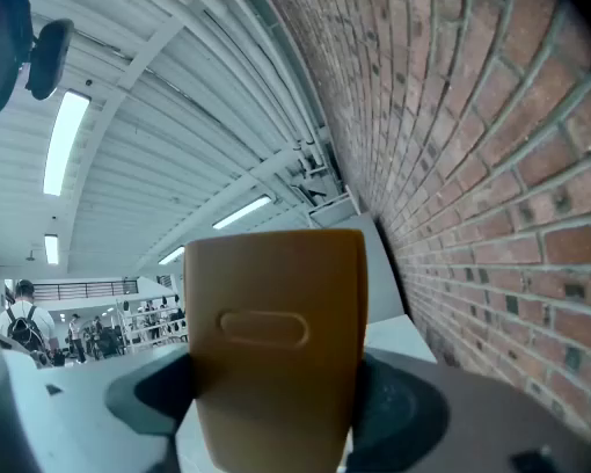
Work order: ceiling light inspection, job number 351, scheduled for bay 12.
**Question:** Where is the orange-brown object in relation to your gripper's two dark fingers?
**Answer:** Between the two fingers

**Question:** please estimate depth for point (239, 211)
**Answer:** The distance between the camera and point (239, 211) comes out to 9.5 feet.

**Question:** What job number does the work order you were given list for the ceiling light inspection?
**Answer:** The job number is 351.

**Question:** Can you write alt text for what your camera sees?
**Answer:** A gripper holds an orange-brown object in a large room with a brick wall, a white ceiling and people in the background.

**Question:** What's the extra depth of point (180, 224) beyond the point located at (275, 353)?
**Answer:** In this image, point (180, 224) is behind the point located at (275, 353) by roughly 9.9 feet.

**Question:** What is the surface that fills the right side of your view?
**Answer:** It is a wall of reddish-brown bricks with pale mortar.

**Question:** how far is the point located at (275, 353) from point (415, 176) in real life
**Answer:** Between point (415, 176) and the point located at (275, 353), the distance is 2.5 feet.

